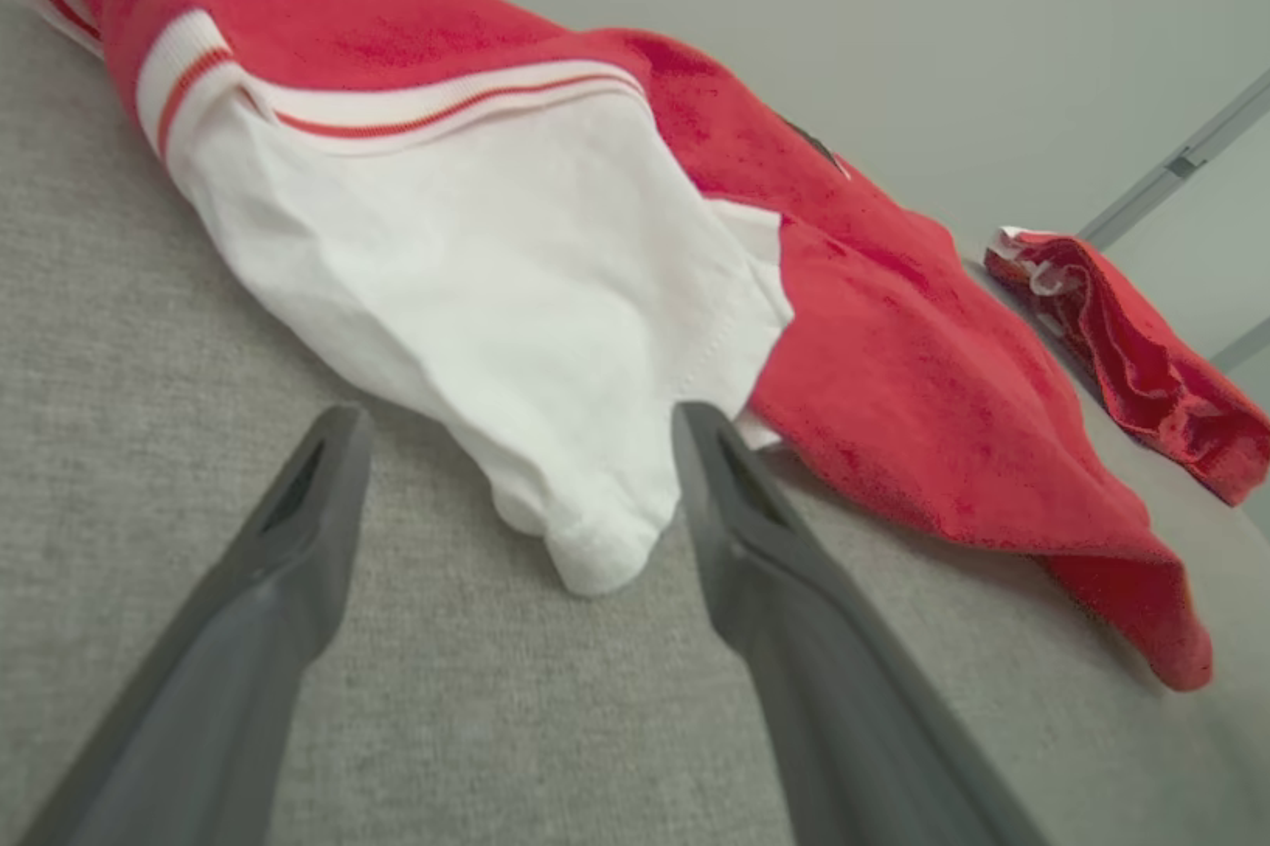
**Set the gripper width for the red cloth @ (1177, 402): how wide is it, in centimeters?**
5.1 cm

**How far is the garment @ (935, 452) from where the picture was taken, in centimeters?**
20.5 cm

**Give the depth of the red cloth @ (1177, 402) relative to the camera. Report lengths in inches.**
15.6 in

